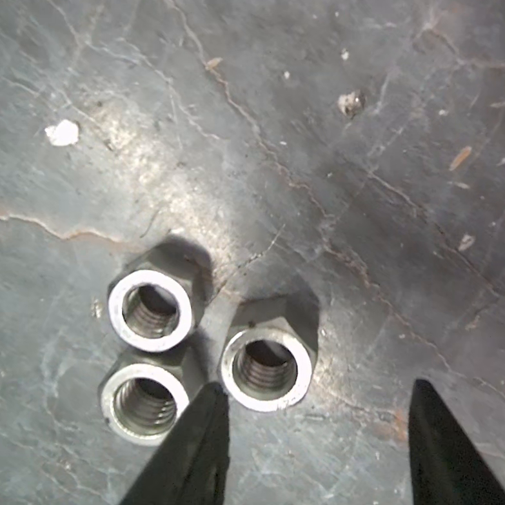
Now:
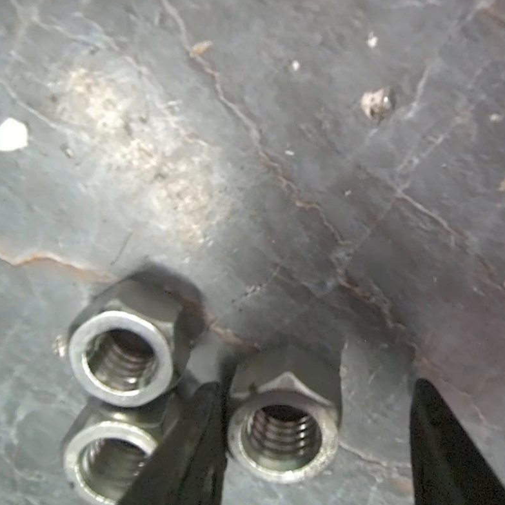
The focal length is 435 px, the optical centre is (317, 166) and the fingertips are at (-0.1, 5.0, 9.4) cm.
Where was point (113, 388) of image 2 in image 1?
[142, 336]
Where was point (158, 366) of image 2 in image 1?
[181, 316]
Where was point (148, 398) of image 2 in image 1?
[171, 344]
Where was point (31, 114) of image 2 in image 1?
[82, 116]
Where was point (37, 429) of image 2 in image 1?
[75, 382]
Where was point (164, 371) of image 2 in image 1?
[185, 320]
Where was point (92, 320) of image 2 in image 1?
[127, 277]
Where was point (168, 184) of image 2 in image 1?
[187, 170]
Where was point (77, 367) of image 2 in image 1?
[114, 319]
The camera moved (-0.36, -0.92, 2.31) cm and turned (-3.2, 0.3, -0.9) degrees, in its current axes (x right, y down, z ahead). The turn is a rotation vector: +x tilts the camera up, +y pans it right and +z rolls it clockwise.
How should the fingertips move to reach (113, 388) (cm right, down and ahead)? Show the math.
Same point in image 1: (142, 336)
Lens distortion: small
With the camera's turn undone = (142, 336) rotated by (3.2, -0.3, 0.9) degrees = (140, 306)
Parallax in y = 306 - 388 = -82 px
Pixels from centre = 306 - 166 = 140 px
Depth = (focal length * move down - pixels from centre * move ahead) / parallax = (435 * (-0.92) - 140 * 2.31) / (-82) = (-400.2 - 323.4) / (-82) = -723.6 / (-82) = 8.8 cm
Right of the camera ~ -4.2 cm
Down from the camera ~ 4.2 cm
Offset = (right, down, depth) - fingertips = (-4.2, 4.2, 8.8) - (-0.1, 5.0, 9.4) = (-4.1, -0.8, -0.6) cm
Between the fingers? maybe
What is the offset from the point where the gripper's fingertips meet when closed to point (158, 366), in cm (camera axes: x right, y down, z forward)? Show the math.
Same point in image 1: (181, 316)
Lens distortion: small
With the camera's turn undone = (181, 316) rotated by (3.2, -0.3, 0.9) degrees = (179, 287)
Parallax in y = 287 - 366 = -79 px
Pixels from centre = 287 - 166 = 121 px
Depth = (focal length * move down - pixels from centre * move ahead) / parallax = (435 * (-0.92) - 121 * 2.31) / (-79) = (-400.2 - 279.51) / (-79) = -679.71 / (-79) = 8.6 cm
Right of the camera ~ -3.2 cm
Down from the camera ~ 3.7 cm
Offset = (right, down, depth) - fingertips = (-3.2, 3.7, 8.6) - (-0.1, 5.0, 9.4) = (-3.1, -1.3, -0.8) cm
Between the fingers? maybe
